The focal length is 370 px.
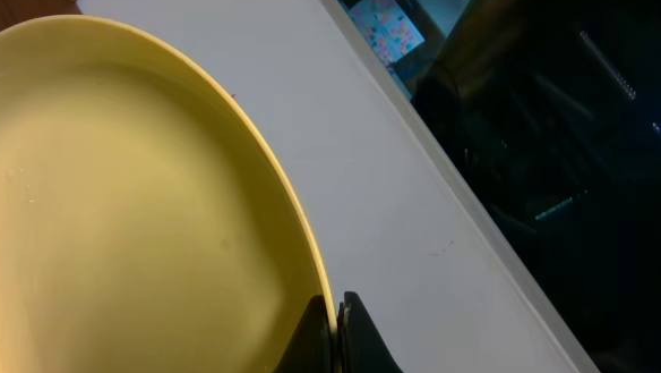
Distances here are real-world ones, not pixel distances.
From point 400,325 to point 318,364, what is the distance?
1.605ft

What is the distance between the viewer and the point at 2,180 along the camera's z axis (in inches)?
5.06

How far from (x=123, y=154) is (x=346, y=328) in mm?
89

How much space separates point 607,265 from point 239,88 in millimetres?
576

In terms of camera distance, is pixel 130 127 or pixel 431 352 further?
pixel 431 352

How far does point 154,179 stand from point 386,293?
45.0 centimetres

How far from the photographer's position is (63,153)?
12.0 cm

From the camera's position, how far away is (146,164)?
11.3cm

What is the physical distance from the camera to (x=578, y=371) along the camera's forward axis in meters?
0.472

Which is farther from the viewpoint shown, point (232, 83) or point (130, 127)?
point (232, 83)

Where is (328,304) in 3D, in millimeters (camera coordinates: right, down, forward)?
(0, 27, 84)

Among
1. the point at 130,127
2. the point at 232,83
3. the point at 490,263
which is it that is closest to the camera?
the point at 130,127

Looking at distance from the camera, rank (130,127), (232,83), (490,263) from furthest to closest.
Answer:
(232,83) → (490,263) → (130,127)

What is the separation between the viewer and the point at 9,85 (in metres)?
0.115

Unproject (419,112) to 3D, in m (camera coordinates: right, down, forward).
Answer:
(0.131, -0.109, 0.544)

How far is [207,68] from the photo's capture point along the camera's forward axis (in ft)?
1.886

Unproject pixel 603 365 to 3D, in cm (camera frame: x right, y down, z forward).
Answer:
(36.6, 23.9, 49.1)

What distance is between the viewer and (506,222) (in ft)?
1.702

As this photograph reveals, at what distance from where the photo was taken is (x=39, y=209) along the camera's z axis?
0.412ft

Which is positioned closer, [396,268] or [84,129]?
[84,129]

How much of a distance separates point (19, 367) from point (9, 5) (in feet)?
2.071

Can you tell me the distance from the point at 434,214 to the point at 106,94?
1.441ft

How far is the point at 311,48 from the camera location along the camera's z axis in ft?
1.742
